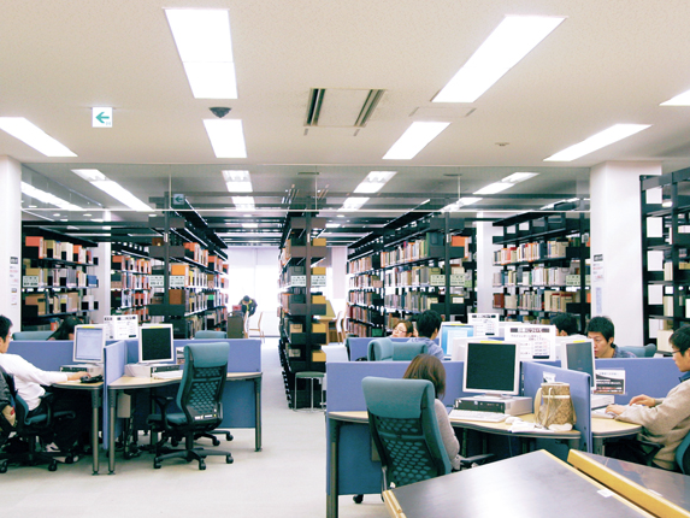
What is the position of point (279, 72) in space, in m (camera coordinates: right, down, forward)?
(-0.50, -1.43, 4.82)

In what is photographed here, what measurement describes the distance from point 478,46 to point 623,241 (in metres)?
4.56

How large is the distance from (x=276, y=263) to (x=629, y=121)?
1602 centimetres

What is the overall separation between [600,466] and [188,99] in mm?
4697

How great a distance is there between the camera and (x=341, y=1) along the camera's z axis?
3.63 m

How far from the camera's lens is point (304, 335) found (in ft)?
28.3

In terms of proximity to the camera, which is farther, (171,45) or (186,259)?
(186,259)

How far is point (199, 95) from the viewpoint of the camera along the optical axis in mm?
5341

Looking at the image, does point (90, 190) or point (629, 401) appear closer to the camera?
point (629, 401)

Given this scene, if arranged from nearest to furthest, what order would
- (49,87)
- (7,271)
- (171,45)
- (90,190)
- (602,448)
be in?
(602,448), (171,45), (49,87), (7,271), (90,190)

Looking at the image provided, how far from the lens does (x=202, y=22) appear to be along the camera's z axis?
13.0 feet

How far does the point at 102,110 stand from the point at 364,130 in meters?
2.52

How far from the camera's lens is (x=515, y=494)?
64.5 inches

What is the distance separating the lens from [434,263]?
936 centimetres

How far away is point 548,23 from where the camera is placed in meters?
3.93

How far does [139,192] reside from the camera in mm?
9787

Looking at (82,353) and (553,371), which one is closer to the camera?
(553,371)

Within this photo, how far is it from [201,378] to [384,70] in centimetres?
302

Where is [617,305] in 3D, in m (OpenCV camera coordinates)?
(3.42, 0.58, 7.76)

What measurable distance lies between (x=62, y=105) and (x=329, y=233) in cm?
1001

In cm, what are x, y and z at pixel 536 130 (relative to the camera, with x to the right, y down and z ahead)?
(200, -134, 650)

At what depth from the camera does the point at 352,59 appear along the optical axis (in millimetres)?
4549

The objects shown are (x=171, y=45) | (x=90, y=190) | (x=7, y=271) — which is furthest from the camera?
(x=90, y=190)
